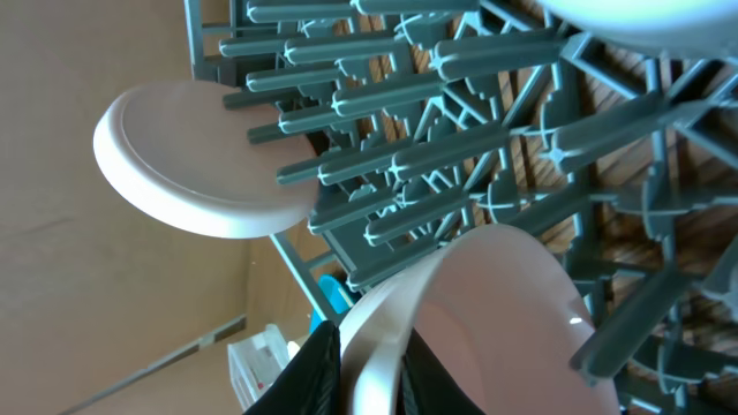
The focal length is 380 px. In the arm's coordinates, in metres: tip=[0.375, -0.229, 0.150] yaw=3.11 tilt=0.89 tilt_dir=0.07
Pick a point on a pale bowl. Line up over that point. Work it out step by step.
Pale bowl: pixel (496, 301)
Spot straight below the gripper: (612, 182)
Gap right in the image ≈ -0.001 m
Gap up in the image ≈ -0.026 m
Image right, in the arm's axes = (cos(yaw), sin(yaw)) = (cos(3.11), sin(3.11)) = (-1.000, 0.032)
Image up, in the arm's axes = (-sin(yaw), cos(yaw)) = (-0.032, -1.000)
Move = gap right * image right + gap up * image up = -0.001 * (-1.000, 0.032) + (-0.026) * (-0.032, -1.000) = (0.002, 0.026) m
Target = tip + move = (0.375, -0.229) + (0.002, 0.026) = (0.377, -0.203) m
Length of the move = sqrt(0.002^2 + 0.026^2) = 0.026 m
Lined up already (within 0.02 m)? 0.026 >= 0.02, so no
